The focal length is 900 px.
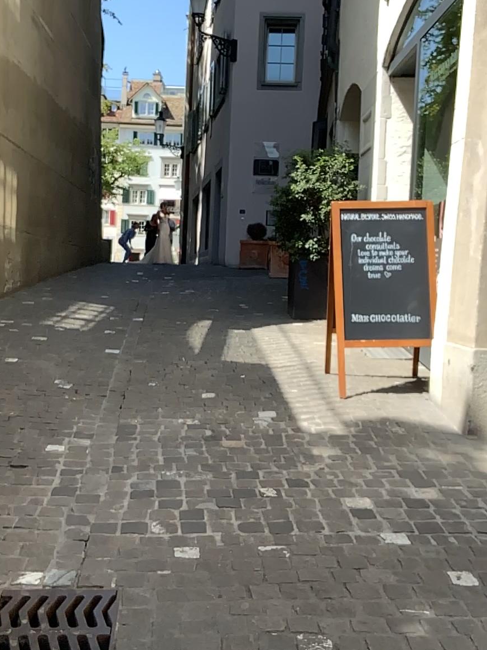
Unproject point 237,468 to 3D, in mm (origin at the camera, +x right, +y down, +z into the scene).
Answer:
(-25, 645, 4049)

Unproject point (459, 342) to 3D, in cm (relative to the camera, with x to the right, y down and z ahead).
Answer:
(115, 9, 477)

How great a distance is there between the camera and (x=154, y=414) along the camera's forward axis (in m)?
4.90

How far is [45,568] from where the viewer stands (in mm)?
2990

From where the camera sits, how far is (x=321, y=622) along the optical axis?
8.81 feet

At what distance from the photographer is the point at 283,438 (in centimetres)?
450

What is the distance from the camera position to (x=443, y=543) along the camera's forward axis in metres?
3.27

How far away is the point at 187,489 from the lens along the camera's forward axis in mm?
3770

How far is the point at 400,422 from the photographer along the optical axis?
4.80 metres

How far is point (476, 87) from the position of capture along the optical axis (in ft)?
15.6

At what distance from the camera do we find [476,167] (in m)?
4.70

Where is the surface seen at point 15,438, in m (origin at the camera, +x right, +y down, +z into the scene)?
(-1.09, 0.54, 4.28)
